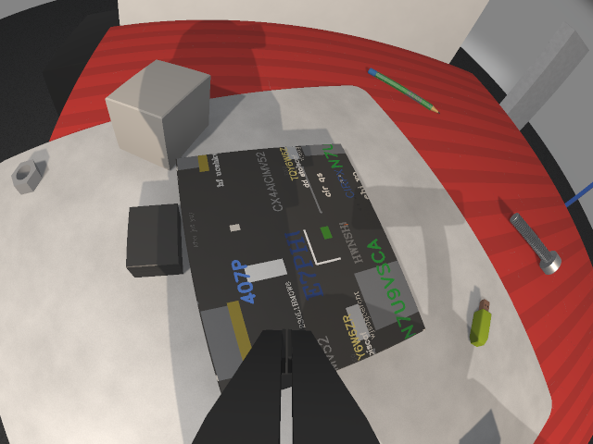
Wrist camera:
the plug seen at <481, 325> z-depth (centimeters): 19.5
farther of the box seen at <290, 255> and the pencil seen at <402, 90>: pencil
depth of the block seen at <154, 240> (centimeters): 16.1
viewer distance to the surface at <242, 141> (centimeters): 24.4
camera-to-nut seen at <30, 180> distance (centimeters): 16.0
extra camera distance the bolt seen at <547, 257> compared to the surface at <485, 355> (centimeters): 6.6
